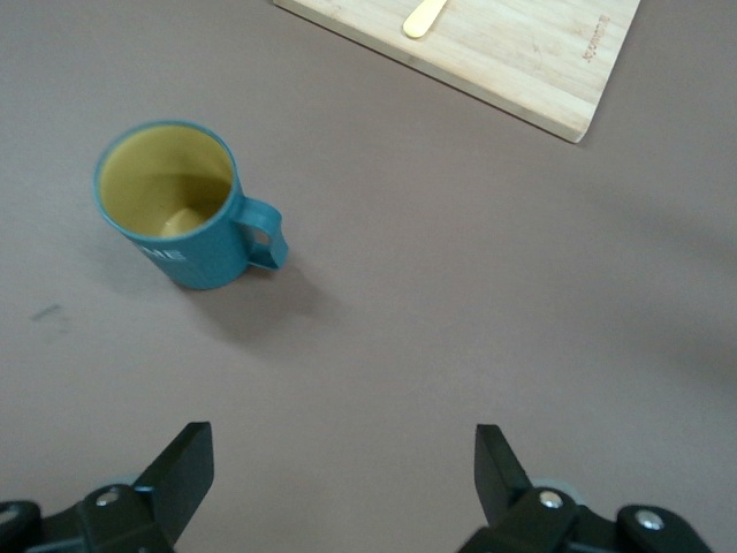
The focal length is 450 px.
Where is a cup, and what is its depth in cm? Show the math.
Position in the image: (167, 184)
Opposite edges: (126, 132), (238, 275)
Size in pixels = √((238 - 126)² + (275 - 132)²) = 182 px
Actual size ≈ 11.7 cm
Depth = focal length × actual size / size in pixels = 450 × 11.7 / 182 = 28.9 cm
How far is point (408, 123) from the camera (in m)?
0.410
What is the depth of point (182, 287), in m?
0.340
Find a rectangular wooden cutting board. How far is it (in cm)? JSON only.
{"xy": [536, 58], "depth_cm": 42.9}
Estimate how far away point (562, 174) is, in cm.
40.7
